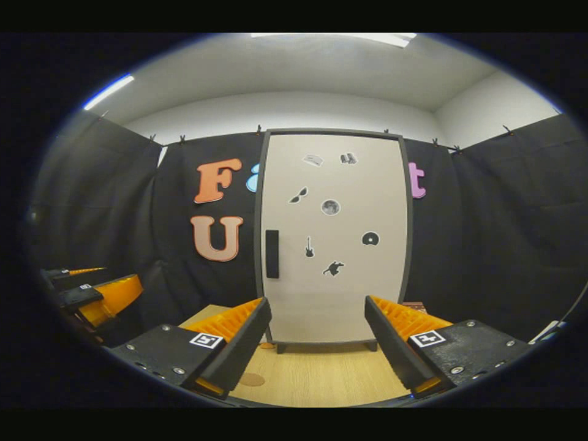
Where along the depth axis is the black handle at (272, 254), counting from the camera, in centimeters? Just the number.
48.0
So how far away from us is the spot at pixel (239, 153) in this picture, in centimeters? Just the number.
106.9
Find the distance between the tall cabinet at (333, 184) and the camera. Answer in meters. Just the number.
0.496
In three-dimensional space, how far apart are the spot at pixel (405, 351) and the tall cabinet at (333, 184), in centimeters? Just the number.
47.4
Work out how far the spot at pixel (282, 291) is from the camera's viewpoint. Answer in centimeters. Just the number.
50.1
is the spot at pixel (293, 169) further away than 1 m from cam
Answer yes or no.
no
